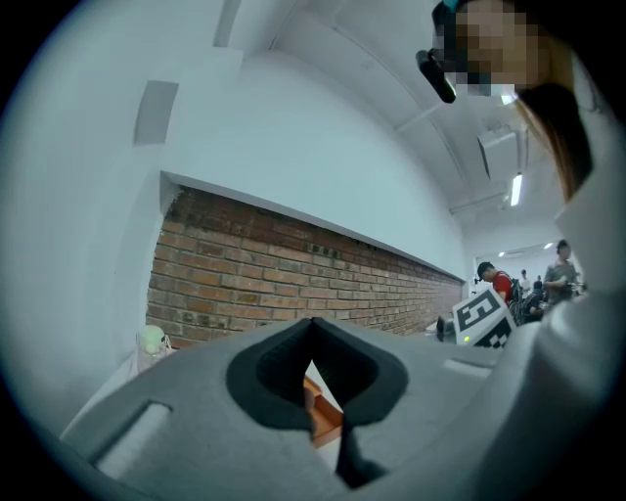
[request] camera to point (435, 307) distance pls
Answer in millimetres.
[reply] 1755
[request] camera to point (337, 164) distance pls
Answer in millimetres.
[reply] 792
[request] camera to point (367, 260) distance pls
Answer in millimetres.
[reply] 1016
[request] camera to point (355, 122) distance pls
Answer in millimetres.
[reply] 1022
